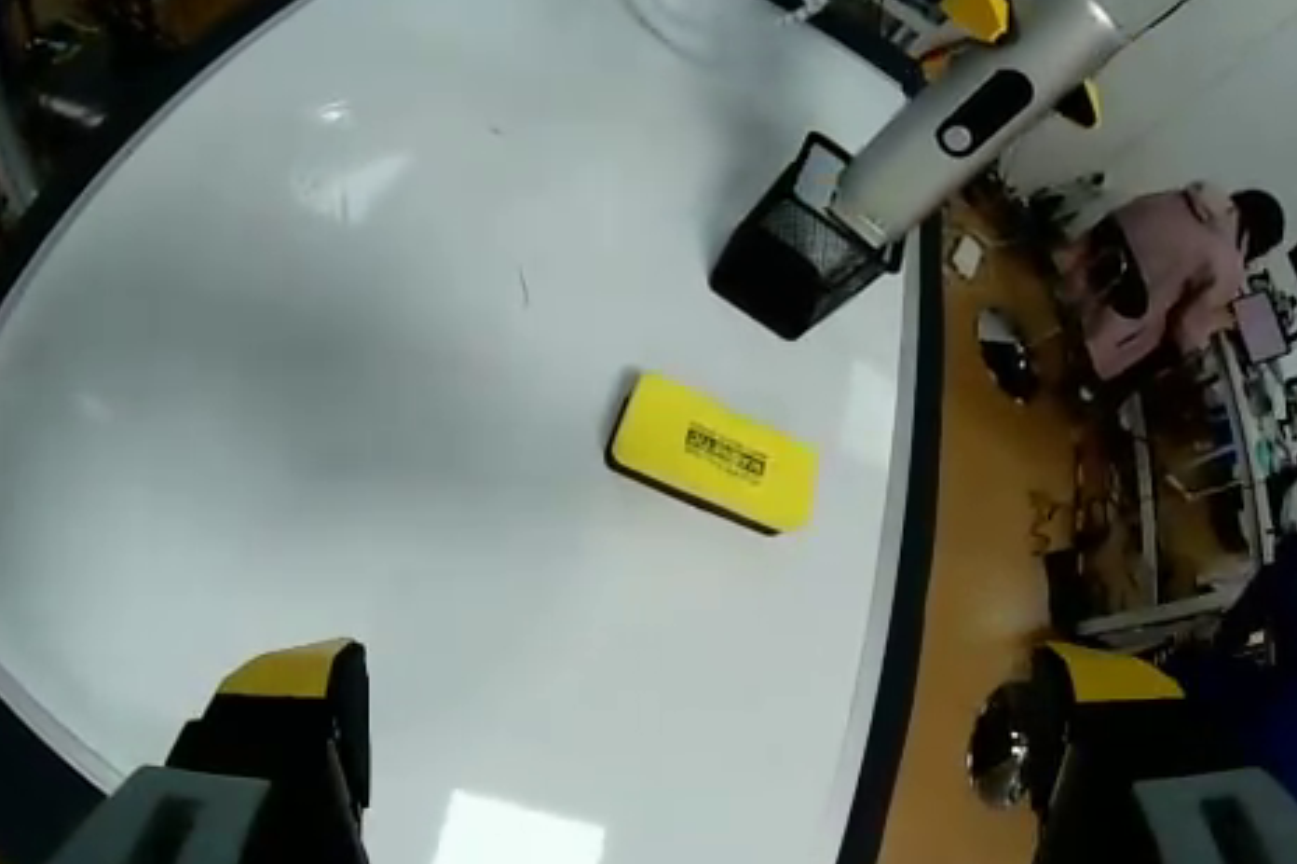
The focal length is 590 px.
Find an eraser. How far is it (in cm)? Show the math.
Pixel: (714, 454)
Endpoints: (619, 413), (813, 500)
Apparent span = sqrt((813 - 619)^2 + (500 - 413)^2) = 213 px
True span: about 11.4 cm
Distance from the camera = focal length * true span / apparent span = 590 * 11.4 / 213 = 31.6 cm
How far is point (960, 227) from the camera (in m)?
2.13
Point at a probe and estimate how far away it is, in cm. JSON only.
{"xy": [993, 107], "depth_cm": 22.4}
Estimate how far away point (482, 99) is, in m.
0.35
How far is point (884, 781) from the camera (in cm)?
28.9
